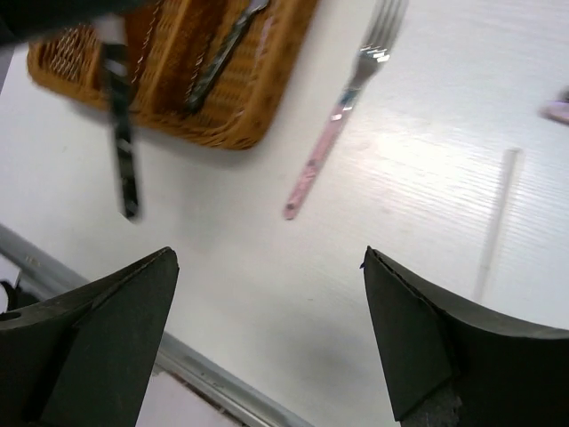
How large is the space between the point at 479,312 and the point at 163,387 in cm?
37.1

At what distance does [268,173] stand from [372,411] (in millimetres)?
237

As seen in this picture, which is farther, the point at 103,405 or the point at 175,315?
the point at 175,315

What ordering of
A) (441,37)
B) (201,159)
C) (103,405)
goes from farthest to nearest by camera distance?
(201,159), (441,37), (103,405)

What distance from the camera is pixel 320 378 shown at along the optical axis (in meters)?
0.32

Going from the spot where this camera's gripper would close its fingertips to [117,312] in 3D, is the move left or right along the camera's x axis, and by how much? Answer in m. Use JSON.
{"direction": "left", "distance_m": 0.041}

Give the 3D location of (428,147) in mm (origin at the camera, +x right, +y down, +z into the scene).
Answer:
(125, -62, 299)

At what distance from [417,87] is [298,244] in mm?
177

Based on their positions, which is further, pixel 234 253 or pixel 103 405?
pixel 234 253

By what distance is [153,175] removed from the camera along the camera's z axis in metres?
0.40

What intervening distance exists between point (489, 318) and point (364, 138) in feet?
0.85

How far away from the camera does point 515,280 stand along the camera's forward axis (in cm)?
27.3

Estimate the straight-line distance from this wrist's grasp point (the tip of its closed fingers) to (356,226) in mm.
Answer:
182

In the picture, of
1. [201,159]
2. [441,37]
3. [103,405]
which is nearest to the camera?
[103,405]

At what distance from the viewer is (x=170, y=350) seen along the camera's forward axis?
1.234 feet

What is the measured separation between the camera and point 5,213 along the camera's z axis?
1.566 feet

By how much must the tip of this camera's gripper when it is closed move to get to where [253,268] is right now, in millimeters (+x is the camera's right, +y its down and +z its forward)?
(-25, 33, 199)

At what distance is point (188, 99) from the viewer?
358mm

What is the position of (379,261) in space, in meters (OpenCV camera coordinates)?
(0.035, 0.016, 0.129)

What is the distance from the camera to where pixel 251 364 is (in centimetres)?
34.3

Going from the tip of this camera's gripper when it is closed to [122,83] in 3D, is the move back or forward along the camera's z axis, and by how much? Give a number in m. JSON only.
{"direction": "forward", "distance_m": 0.036}

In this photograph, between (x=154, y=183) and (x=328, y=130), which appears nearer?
(x=328, y=130)

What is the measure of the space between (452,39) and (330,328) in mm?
277

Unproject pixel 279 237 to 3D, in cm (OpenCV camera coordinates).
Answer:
(-0.5, 1.8, 34.1)

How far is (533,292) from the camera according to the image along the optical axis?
0.27 m

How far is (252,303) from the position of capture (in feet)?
1.14

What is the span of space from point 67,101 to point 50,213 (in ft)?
0.48
